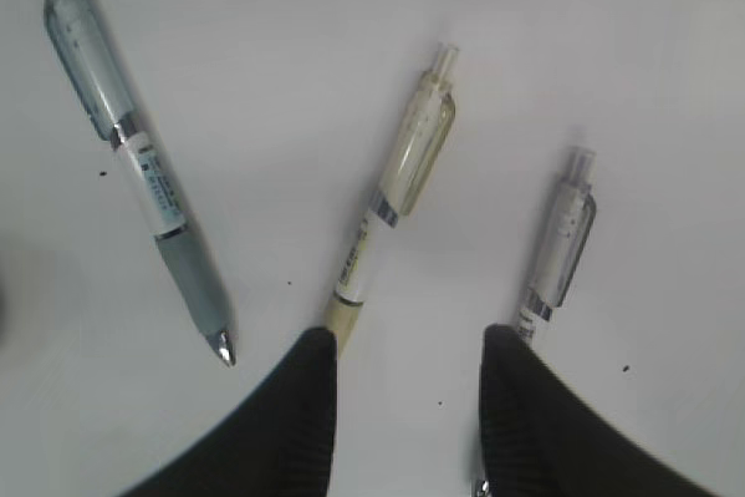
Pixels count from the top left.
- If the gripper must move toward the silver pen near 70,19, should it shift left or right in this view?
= left
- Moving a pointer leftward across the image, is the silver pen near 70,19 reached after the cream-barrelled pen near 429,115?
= yes
